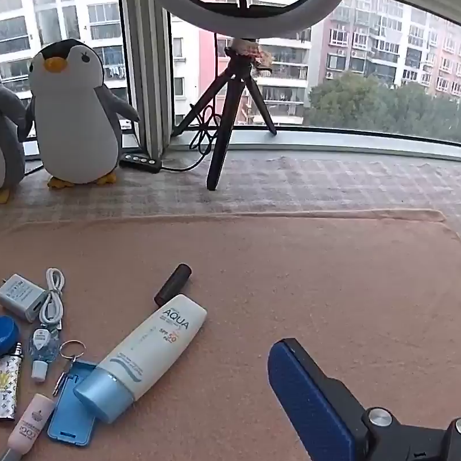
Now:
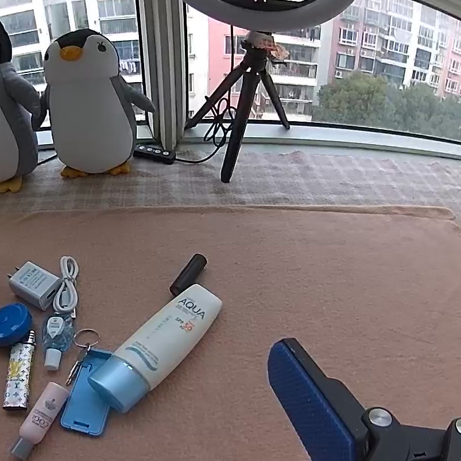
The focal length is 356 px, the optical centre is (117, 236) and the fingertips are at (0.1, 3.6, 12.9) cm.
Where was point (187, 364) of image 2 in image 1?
[172, 374]
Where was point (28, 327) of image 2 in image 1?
[15, 339]
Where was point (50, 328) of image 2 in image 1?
[36, 340]
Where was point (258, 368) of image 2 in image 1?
[243, 377]
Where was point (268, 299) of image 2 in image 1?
[254, 308]
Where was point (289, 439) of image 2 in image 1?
[276, 446]
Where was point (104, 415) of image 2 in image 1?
[90, 426]
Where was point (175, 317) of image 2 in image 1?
[159, 328]
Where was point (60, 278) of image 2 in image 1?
[46, 290]
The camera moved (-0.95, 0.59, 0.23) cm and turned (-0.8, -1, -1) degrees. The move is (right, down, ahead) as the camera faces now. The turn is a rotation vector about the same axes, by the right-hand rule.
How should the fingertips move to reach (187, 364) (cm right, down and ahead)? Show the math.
Match in image 1: (172, 374)
Lens distortion: too large to triangulate
Depth ≈ 29.6 cm
Right of the camera ≈ 6.2 cm
Down from the camera ≈ 11.3 cm
Offset = (right, down, depth) - fingertips = (6.2, 11.3, 29.6) - (0.1, 3.6, 12.9) = (6.1, 7.7, 16.7) cm
Between the fingers? no
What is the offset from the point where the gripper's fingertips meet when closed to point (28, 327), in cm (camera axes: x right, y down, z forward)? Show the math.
Match in image 1: (15, 339)
Lens distortion: small
With the camera's turn undone = (15, 339) rotated by (0.8, 1, 1) degrees = (20, 331)
Disparity in x = 20 - 28 = -8 px, too small to triangulate
Depth ≈ 32.2 cm
Right of the camera ≈ -8.5 cm
Down from the camera ≈ 8.6 cm
Offset = (right, down, depth) - fingertips = (-8.5, 8.6, 32.2) - (0.1, 3.6, 12.9) = (-8.6, 5.0, 19.3) cm
Between the fingers? no
